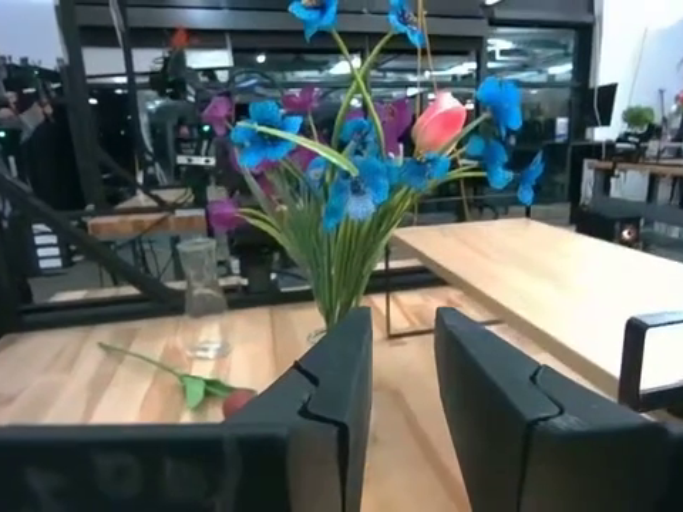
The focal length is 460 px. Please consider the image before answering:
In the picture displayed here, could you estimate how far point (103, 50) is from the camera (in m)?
3.59

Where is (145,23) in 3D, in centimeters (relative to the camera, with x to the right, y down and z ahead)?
(-151.5, -180.8, 364.8)

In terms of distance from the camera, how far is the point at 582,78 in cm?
445.7

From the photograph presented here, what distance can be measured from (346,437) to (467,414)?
0.083 ft

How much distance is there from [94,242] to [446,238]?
50.1 centimetres

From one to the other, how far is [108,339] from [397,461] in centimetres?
45.9

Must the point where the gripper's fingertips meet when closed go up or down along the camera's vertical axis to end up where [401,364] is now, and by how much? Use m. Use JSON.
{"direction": "down", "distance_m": 0.110}

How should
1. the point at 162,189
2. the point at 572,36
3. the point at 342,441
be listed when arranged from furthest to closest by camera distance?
the point at 572,36
the point at 162,189
the point at 342,441

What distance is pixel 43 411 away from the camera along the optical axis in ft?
1.59

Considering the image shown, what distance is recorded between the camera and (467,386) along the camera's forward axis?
7.9cm

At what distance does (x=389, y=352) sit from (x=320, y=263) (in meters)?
0.26

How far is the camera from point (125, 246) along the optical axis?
1.68 meters

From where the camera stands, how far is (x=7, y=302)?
2.196 ft

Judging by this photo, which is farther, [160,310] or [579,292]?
[160,310]

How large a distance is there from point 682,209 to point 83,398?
330.8 cm

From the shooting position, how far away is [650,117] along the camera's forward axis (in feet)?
9.63

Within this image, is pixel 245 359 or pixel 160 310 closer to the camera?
pixel 245 359

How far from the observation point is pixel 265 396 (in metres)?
0.07

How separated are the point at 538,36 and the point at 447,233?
4.73 metres

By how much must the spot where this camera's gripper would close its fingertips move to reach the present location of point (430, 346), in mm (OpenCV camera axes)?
(96, 97, 472)

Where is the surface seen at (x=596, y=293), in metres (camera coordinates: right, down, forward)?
(0.184, 0.027, 0.322)

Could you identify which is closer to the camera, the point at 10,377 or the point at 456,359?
the point at 456,359

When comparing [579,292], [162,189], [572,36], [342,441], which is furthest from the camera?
[572,36]

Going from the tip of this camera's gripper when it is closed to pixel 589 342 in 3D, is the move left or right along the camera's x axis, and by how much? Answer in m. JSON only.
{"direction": "right", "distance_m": 0.120}

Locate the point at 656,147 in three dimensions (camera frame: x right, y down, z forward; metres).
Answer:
(2.142, -0.739, 2.985)

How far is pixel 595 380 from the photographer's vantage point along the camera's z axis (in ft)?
0.73

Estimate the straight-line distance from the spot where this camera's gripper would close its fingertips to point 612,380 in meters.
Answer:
0.16
